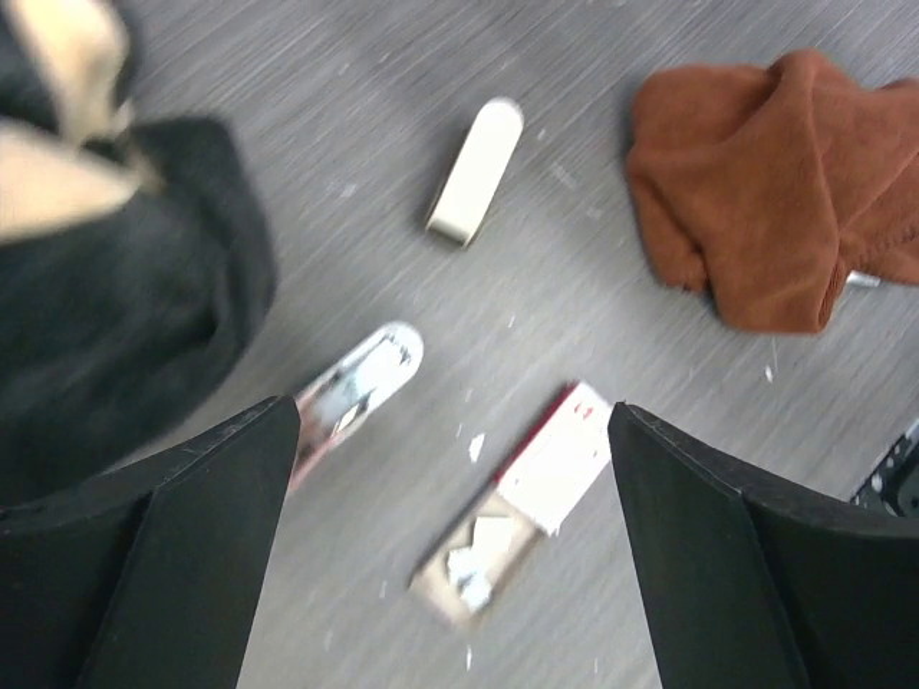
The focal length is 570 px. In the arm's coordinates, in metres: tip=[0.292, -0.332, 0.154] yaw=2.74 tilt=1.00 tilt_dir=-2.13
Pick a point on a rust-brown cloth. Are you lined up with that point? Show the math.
Rust-brown cloth: at (773, 178)
Where the gripper would land, going straight down: (390, 405)
Offset right in the image ≈ 0.182 m
Offset up in the image ≈ 0.114 m
Image right, in the arm's axes = (cos(yaw), sin(yaw)) = (cos(2.74), sin(2.74)) = (-0.920, 0.391)
Image up, in the arm's axes = (-sin(yaw), cos(yaw)) = (-0.391, -0.920)
Move = offset right * image right + offset up * image up = 0.182 * (-0.920, 0.391) + 0.114 * (-0.391, -0.920) = (-0.212, -0.034) m
Goal = tip + move = (0.292, -0.332) + (-0.212, -0.034) = (0.080, -0.366) m
Distance to move = sqrt((-0.212)^2 + (-0.034)^2) = 0.215 m
Lined up (within 0.02 m)? 0.215 >= 0.02, so no
